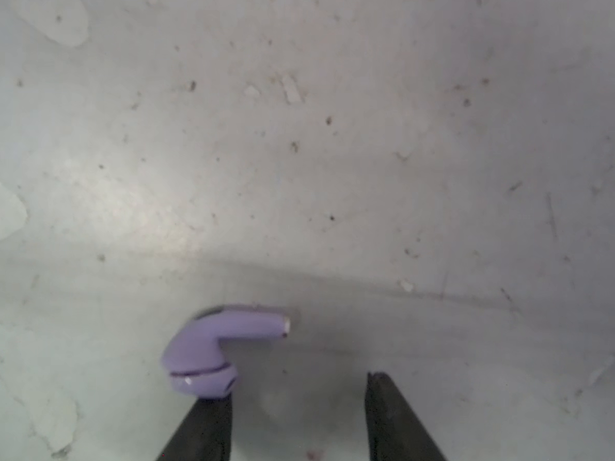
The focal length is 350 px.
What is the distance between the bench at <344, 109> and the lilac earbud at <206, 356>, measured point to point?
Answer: That's roughly 7.0 cm.
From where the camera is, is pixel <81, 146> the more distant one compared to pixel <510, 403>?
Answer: No.
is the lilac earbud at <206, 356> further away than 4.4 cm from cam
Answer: Yes.
